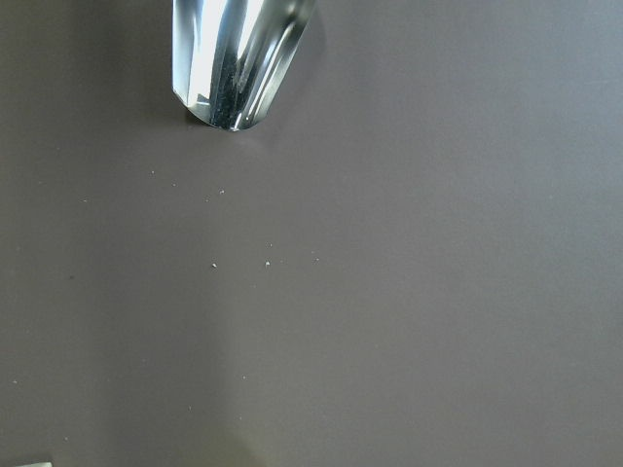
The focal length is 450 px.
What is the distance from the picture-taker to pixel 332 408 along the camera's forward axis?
341mm

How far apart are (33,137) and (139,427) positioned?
9.07 inches

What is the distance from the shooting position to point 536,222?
344mm

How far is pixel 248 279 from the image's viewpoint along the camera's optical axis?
0.34 metres

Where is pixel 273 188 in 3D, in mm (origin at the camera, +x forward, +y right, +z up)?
(338, -30, 33)

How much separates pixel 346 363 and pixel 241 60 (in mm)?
233

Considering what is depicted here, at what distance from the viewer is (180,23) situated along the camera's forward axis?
11.96 inches

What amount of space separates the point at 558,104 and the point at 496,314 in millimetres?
167

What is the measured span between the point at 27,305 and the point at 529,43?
426mm

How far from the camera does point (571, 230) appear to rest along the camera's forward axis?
13.58 inches

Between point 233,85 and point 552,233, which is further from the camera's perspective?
point 552,233

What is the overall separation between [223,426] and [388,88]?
284 mm

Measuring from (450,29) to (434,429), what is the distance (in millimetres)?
304

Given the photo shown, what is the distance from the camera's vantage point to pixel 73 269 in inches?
13.19

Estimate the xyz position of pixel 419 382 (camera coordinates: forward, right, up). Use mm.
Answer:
(343, 81, -115)

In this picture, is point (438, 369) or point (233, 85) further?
point (438, 369)

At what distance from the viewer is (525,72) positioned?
342mm

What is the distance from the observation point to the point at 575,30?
343mm

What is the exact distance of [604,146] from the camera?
1.131 ft

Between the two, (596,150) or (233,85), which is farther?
(596,150)

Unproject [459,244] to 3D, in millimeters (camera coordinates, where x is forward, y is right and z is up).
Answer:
(343, 112, -10)
